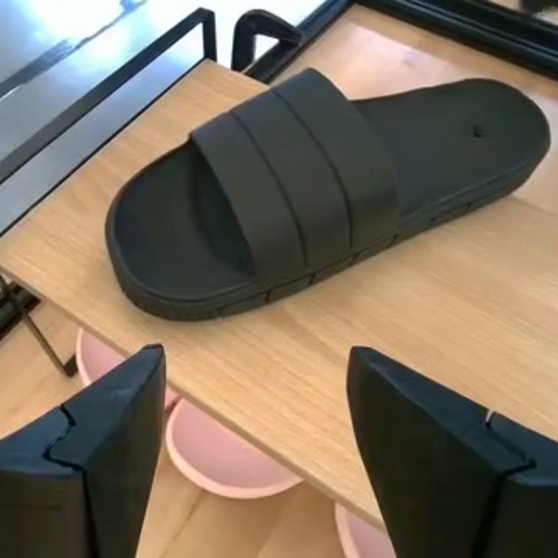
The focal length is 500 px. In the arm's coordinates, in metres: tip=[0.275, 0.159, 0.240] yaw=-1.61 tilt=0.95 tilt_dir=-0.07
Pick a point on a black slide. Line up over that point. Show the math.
Black slide: at (323, 185)
Where the gripper would land: (217, 539)
Error right in the picture ~ 0.040 m
Error up in the picture ~ 0.111 m
Picture right, in the arm's axes = (cos(yaw), sin(yaw)) = (cos(-1.61), sin(-1.61)) = (-0.039, -0.999)
Picture up, in the arm's axes = (-sin(yaw), cos(yaw)) = (0.999, -0.039)
Move = error right * picture right + error up * picture up = 0.040 * (-0.039, -0.999) + 0.111 * (0.999, -0.039) = (0.109, -0.044) m
Target = tip + move = (0.275, 0.159) + (0.109, -0.044) = (0.384, 0.115) m
Length of the move = sqrt(0.109**2 + (-0.044)**2) = 0.118 m
Already lined up (within 0.02 m)? 0.118 >= 0.02, so no
